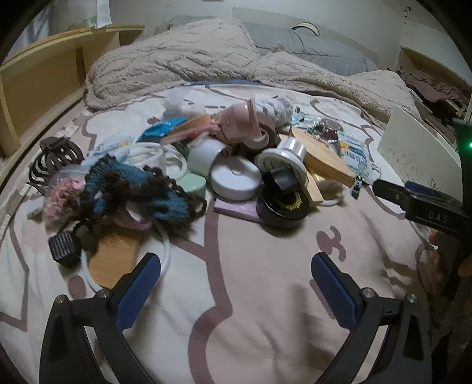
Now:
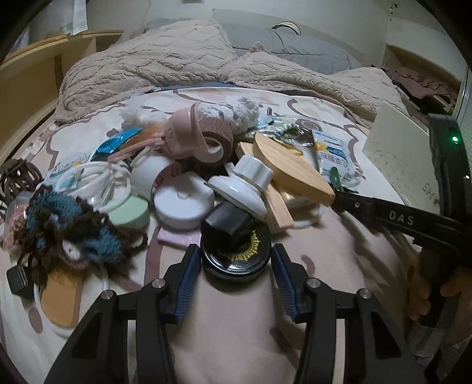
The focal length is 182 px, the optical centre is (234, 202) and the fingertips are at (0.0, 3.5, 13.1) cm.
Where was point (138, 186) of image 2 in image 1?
[196, 163]
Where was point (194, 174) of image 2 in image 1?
[242, 157]
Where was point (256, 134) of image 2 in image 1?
[292, 128]
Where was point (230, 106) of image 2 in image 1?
[271, 103]
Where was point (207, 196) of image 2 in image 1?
[257, 175]
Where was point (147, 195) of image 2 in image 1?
[204, 171]
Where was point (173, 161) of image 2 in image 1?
[226, 145]
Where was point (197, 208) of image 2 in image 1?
[251, 183]
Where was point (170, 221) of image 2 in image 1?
[226, 193]
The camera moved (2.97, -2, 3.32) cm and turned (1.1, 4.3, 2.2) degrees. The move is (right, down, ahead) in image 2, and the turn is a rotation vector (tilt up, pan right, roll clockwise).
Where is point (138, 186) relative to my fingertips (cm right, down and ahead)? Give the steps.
In image 1: (196, 163)
Lens distortion: too large to triangulate
Depth ≈ 13.9 cm
Right of the camera ≈ -8.2 cm
Down from the camera ≈ -1.4 cm
From the fingertips = (right, down, depth) − fingertips = (-8.2, -1.4, 13.9) − (0.0, 3.5, 13.1) = (-8.2, -4.9, 0.8) cm
Between the fingers? no
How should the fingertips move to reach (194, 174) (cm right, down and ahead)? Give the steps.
In image 1: (242, 157)
Lens distortion: small
Corrected for the turn = (242, 157) rotated by (-1.1, -4.3, -2.2) degrees = (227, 161)
Parallax in x = 227 − 194 = 33 px
Pixels from centre = 227 − 234 = -7 px
Depth = (focal length × move right − pixels from centre × move ahead) / parallax = (182 × 2.97 − (-7) × 3.32) / 33 = (540.54 − (-23.24)) / 33 = 563.78 / 33 = 17.1 cm
Right of the camera = (x − centre x) × depth / focal length = (194 − 234) × 17.1 / 182 = -3.8 cm
Down from the camera = (y − centre y) × depth / focal length = (174 − 202) × 17.1 / 182 = -2.6 cm
From the fingertips = (right, down, depth) − fingertips = (-3.8, -2.6, 17.1) − (0.0, 3.5, 13.1) = (-3.8, -6.1, 4.0) cm
Between the fingers? no
